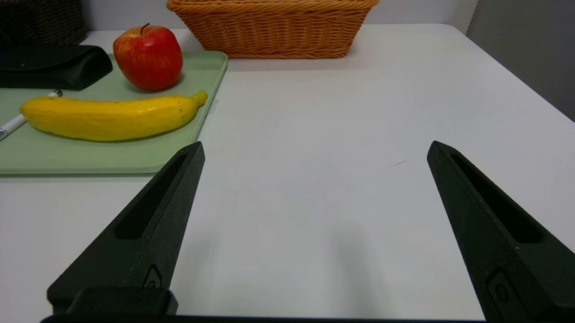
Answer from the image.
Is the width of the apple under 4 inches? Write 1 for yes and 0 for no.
1

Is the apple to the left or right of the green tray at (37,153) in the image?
Right.

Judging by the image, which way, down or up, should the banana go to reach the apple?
Up.

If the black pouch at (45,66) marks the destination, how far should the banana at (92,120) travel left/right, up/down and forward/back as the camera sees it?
Left by 5.0 inches, up by 3.4 inches, forward by 3.8 inches.

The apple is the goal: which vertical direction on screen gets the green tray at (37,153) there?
Up.

